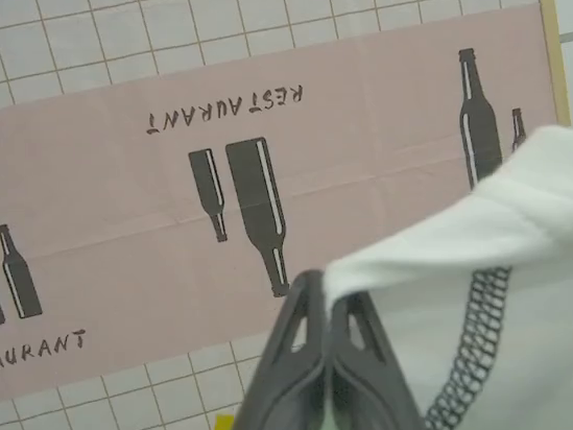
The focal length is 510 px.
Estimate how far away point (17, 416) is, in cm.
48.9
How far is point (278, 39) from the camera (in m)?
0.463
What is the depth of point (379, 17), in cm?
47.0
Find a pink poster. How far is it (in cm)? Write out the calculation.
Pixel: (51, 240)
Endpoints: (53, 99), (120, 368)
Apparent size = sqrt((120 - 53)^2 + (368 - 99)^2) = 277 px
Physical size ≈ 25.5 cm
Depth = focal length * physical size / apparent size = 510 * 25.5 / 277 = 46.9 cm
